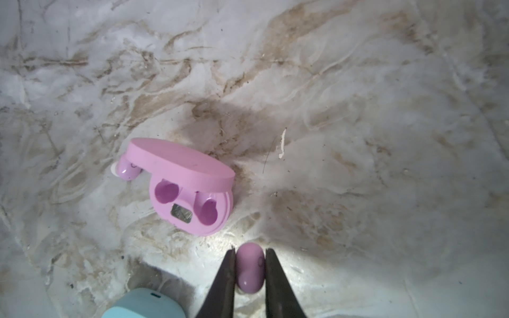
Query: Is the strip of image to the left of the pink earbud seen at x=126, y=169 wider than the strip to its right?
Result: no
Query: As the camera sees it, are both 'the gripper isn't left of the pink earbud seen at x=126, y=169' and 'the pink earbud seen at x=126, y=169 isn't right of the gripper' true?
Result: yes
